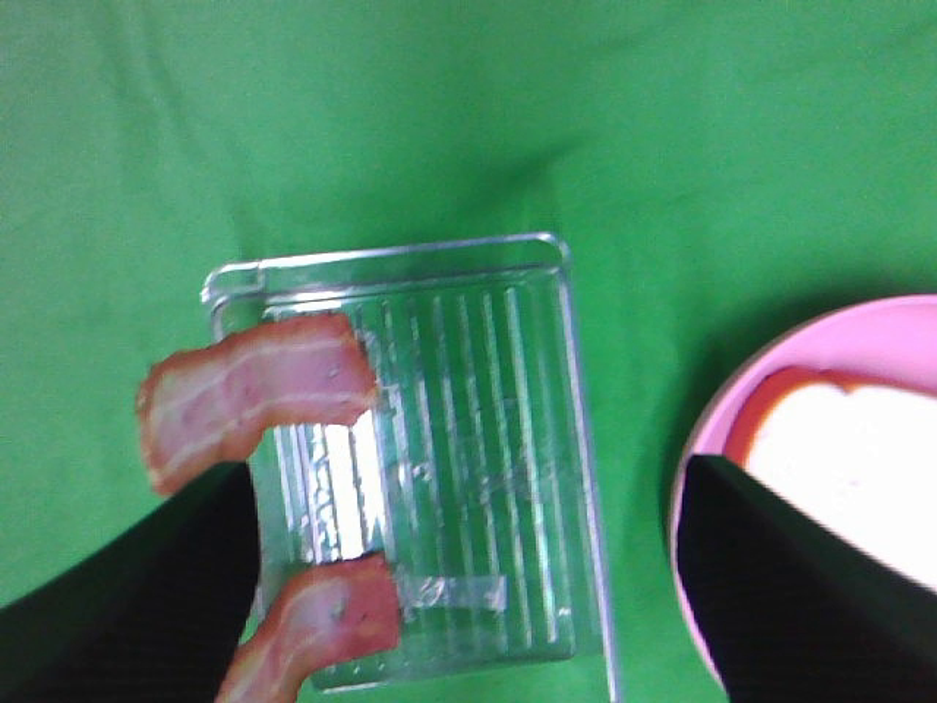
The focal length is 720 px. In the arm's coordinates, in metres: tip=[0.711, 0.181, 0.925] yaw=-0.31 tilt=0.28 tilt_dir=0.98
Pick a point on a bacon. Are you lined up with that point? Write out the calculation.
Bacon: pixel (210, 402)
Going straight down, the gripper lands at: (420, 349)
Offset right in the picture ≈ -0.073 m
Offset up in the picture ≈ -0.009 m
Picture right, in the arm's axes = (cos(yaw), sin(yaw)) = (cos(-0.31), sin(-0.31)) = (0.952, -0.305)
Picture up, in the arm's axes = (-sin(yaw), cos(yaw)) = (0.305, 0.952)
Move = offset right × picture right + offset up × picture up = -0.073 × (0.952, -0.305) + (-0.009) × (0.305, 0.952) = (-0.072, 0.014) m
New position = tip + move = (0.711, 0.181) + (-0.072, 0.014) = (0.639, 0.195) m
Length of the move = √((-0.072)² + 0.014²) = 0.073 m
Lined up (within 0.02 m)? 0.073 ≥ 0.02, so no
